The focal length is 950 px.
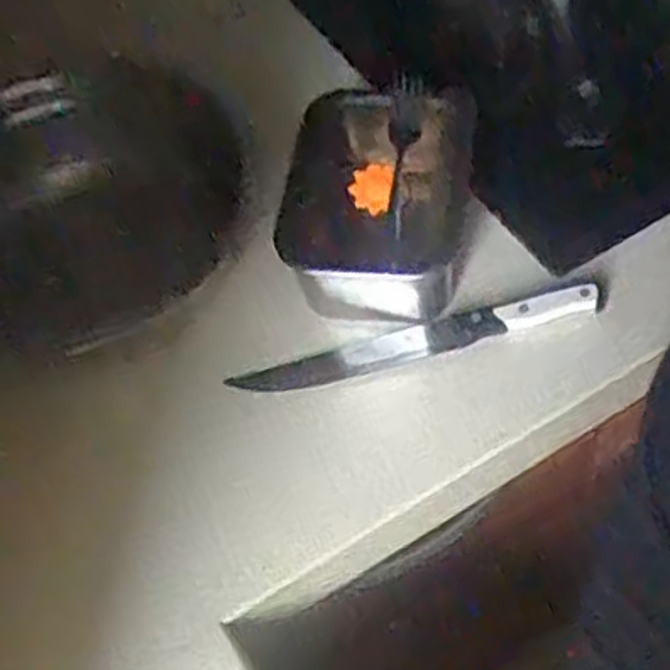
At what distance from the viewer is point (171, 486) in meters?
0.602

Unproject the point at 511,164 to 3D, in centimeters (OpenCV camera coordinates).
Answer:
(12.5, -12.0, 67.5)

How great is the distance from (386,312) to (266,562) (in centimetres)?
18.5

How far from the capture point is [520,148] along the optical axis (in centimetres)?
67.4

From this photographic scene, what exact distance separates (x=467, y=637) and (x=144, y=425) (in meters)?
0.252

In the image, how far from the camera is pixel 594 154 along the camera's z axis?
2.325ft

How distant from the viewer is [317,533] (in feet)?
1.871

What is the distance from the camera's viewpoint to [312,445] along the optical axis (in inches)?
23.92

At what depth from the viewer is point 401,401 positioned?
0.612 metres

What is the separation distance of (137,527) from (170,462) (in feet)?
0.145

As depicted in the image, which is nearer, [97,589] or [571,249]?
[97,589]

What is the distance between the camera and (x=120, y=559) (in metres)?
0.596

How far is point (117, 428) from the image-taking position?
2.003 ft

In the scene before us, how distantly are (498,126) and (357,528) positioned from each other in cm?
29.2

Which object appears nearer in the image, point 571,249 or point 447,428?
point 447,428

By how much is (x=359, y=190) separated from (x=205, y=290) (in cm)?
12.0

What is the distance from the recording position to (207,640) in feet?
1.781

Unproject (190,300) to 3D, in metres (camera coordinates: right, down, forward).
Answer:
(-0.087, -0.020, 0.605)

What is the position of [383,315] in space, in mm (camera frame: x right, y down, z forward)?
(33, -13, 641)

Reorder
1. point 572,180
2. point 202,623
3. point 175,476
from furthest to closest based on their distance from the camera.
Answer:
point 572,180
point 175,476
point 202,623

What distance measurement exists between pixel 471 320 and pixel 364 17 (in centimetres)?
35.7

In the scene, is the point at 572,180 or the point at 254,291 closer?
the point at 254,291

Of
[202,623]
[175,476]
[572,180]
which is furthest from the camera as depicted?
[572,180]
